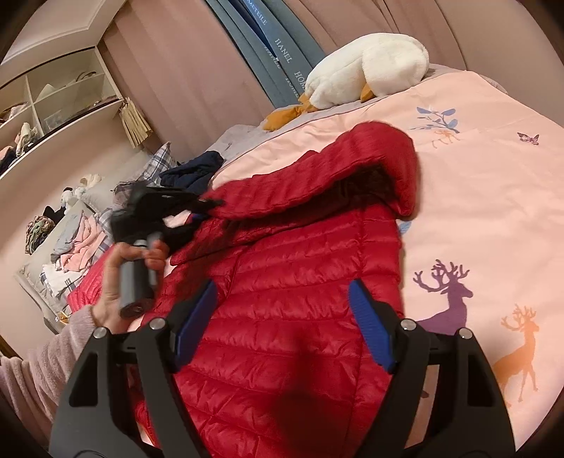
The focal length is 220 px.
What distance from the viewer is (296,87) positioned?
3.832 ft

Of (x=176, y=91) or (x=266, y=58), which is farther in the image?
(x=176, y=91)

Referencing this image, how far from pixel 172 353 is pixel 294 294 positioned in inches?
5.83

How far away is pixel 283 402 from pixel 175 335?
10.1 cm

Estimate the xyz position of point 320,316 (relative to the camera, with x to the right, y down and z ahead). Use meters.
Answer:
(0.031, 0.077, 0.165)

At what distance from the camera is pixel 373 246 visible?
0.189m

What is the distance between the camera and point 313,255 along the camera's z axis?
226mm

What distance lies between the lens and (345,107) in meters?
0.591

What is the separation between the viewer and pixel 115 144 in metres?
1.393

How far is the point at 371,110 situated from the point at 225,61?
1.136 m

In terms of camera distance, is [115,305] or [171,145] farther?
[171,145]

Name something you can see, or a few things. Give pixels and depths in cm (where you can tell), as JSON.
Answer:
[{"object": "bed", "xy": [493, 197]}, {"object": "red puffer jacket", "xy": [282, 299], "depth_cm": 20.0}, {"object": "white plush goose", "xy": [367, 66], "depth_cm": 48.4}]

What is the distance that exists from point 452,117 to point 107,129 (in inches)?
89.22

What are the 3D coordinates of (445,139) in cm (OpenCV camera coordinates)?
(29.1, -15.0, 28.4)

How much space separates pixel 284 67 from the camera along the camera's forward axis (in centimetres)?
108.7

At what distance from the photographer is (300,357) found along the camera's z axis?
141 mm

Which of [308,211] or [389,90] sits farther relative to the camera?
[389,90]

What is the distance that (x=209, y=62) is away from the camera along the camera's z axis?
3.635 ft
